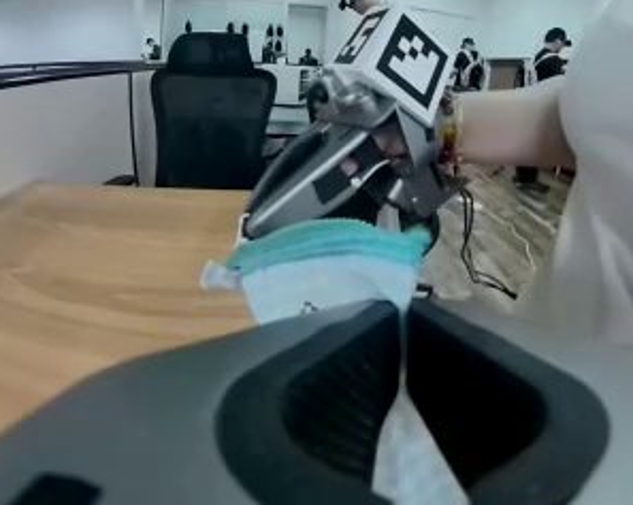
I'd like the distance from the camera to the surface at x=214, y=220.
=> 61.9 centimetres
camera to the surface at x=101, y=152 distance pls
=> 101.9 centimetres
camera to the surface at x=499, y=199 longer than camera to the surface at x=418, y=175?
=> Yes
Next, the distance between the surface at x=418, y=175 and the surface at x=214, y=220.
=> 47.8 centimetres
Does the surface at x=218, y=254 sit beyond the 110 centimetres mark from the camera?
=> No
How far is the surface at x=333, y=148 from me, looking through this camera?
=> 20.0 centimetres
